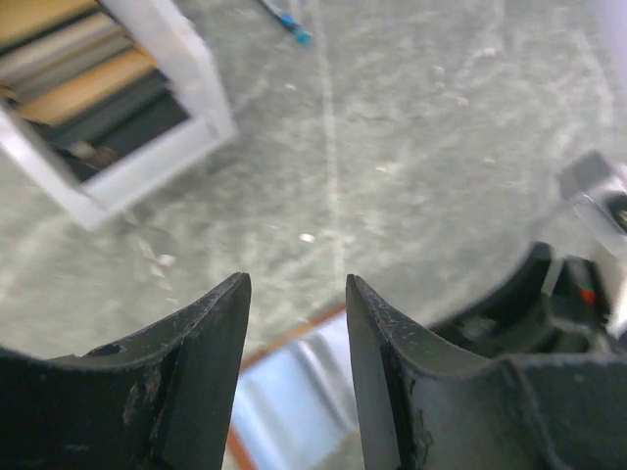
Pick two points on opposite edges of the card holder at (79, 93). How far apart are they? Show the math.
Actual size ≈ 2.1 cm
Edges: (80, 75), (94, 104)
Size in pixels = √((94 − 80)² + (104 − 75)²) = 32 px
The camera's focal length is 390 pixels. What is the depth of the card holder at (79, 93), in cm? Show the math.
Depth = focal length × actual size / size in pixels = 390 × 2.1 / 32 = 25.6 cm
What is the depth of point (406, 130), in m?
0.37
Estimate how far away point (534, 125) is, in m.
0.43
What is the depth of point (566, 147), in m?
0.45
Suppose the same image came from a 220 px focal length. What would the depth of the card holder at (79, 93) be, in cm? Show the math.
Depth = focal length × actual size / size in pixels = 220 × 2.1 / 32 = 14.4 cm
